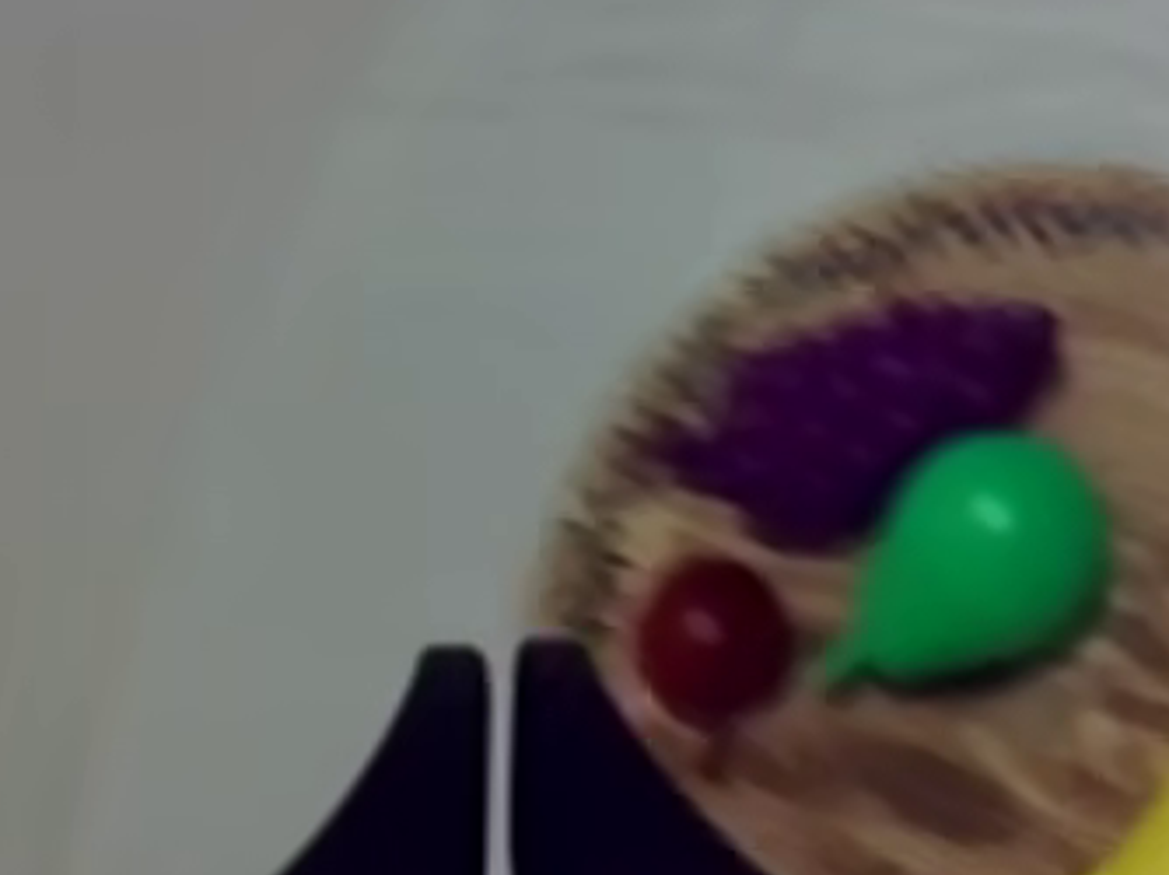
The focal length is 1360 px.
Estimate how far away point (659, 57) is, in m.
0.594
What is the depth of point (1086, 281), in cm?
43.2
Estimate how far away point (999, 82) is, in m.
0.490
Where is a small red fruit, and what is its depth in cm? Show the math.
Pixel: (715, 631)
Edge pixels: (658, 700), (770, 589)
Apparent size = sqrt((770 - 658)^2 + (700 - 589)^2) = 158 px
Physical size: about 5.0 cm
Depth = focal length * physical size / apparent size = 1360 * 5.0 / 158 = 43.0 cm
